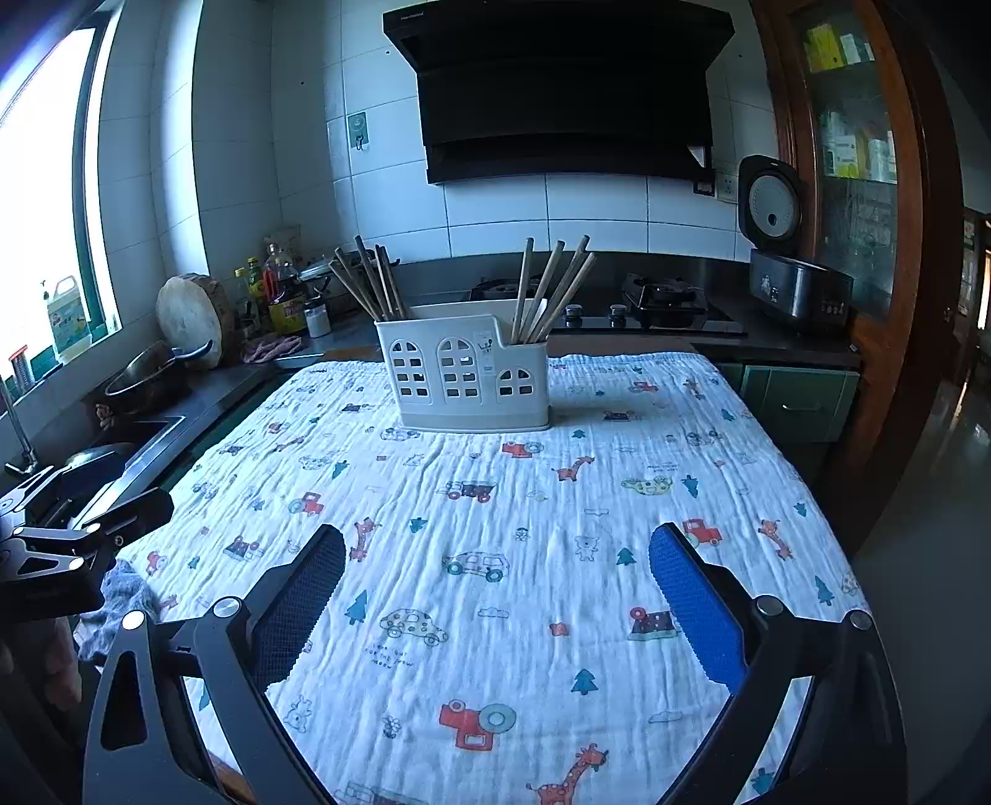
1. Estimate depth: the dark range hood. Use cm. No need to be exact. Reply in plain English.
The dark range hood has a depth from the camera of 83 cm.
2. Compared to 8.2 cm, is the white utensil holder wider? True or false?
true
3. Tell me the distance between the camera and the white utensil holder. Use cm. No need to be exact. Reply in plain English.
The estimated depth of the white utensil holder from the camera is 43 cm.
